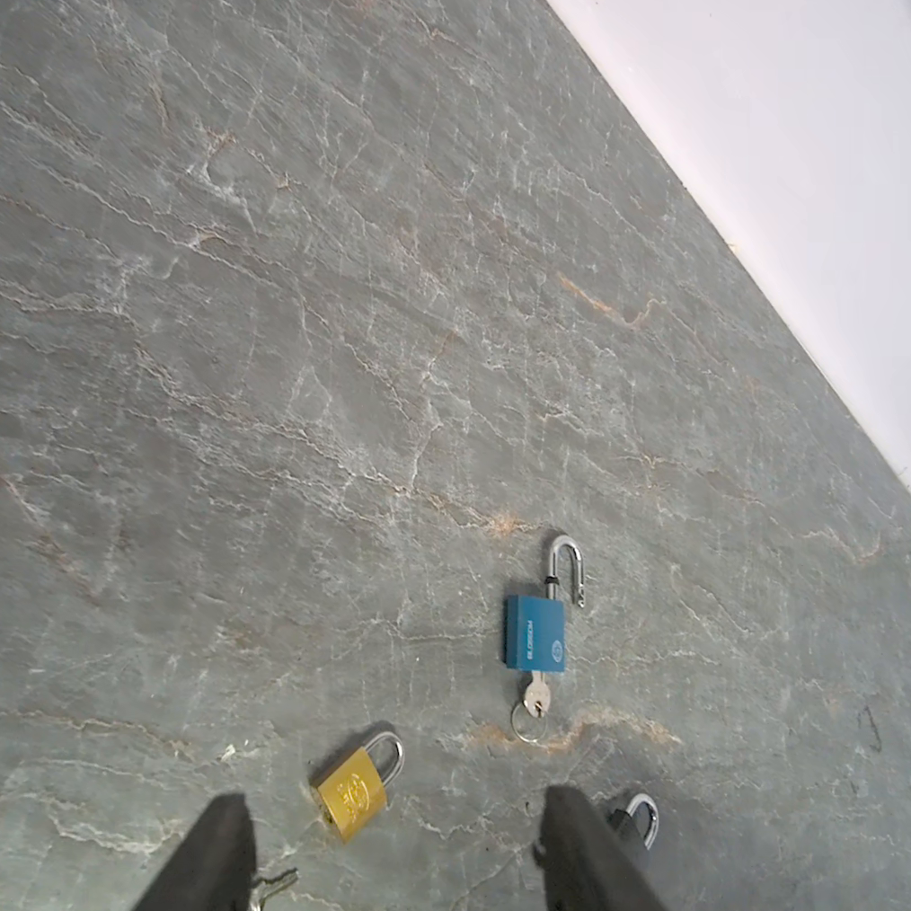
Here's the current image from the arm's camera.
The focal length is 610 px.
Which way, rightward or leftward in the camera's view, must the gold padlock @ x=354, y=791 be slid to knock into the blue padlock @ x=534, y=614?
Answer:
Rightward.
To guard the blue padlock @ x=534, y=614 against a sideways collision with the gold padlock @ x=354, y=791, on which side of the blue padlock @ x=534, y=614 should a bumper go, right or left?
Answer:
Left.
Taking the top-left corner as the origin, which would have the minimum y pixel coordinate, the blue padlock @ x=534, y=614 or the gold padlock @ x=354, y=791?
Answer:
The blue padlock.
